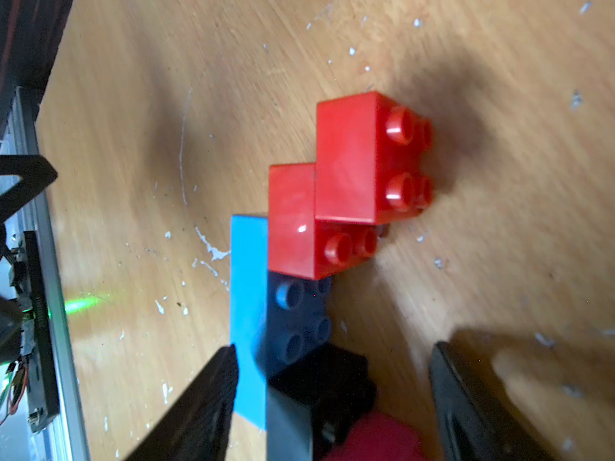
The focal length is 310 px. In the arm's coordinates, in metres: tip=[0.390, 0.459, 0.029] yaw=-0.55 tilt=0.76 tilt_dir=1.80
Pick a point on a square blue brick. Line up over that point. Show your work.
Square blue brick: at (281, 327)
Spot straight below the gripper: (359, 337)
Gap right in the picture ~ -0.016 m
Gap up in the picture ~ 0.008 m
Picture right, in the arm's axes = (cos(yaw), sin(yaw)) = (cos(-0.55), sin(-0.55)) = (0.853, -0.523)
Picture up, in the arm's axes = (-sin(yaw), cos(yaw)) = (0.523, 0.853)
Move = gap right * picture right + gap up * picture up = -0.016 * (0.853, -0.523) + 0.008 * (0.523, 0.853) = (-0.009, 0.015) m
New position = tip + move = (0.390, 0.459) + (-0.009, 0.015) = (0.381, 0.474) m
Length of the move = sqrt((-0.009)**2 + 0.015**2) = 0.017 m
Lined up before the move (within 0.02 m)? 0.017 < 0.02, so yes
